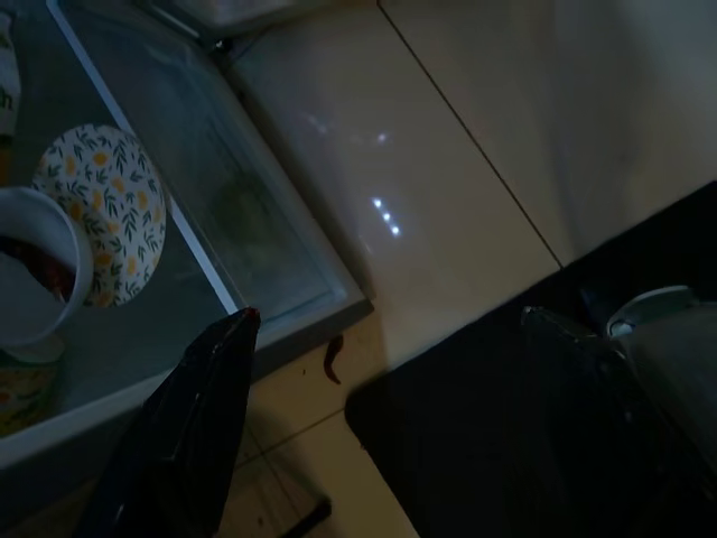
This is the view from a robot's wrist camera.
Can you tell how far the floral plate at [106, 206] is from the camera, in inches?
I'd say 17.9in.
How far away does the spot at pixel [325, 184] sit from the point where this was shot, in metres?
Around 0.717m.
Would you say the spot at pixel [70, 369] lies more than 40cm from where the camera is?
Yes
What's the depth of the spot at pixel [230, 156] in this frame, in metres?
The camera is 0.619m from the spot at pixel [230, 156].
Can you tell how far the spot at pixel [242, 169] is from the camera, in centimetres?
It's about 62.7cm away.
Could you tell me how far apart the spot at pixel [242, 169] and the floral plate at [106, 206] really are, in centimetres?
approx 21.2cm
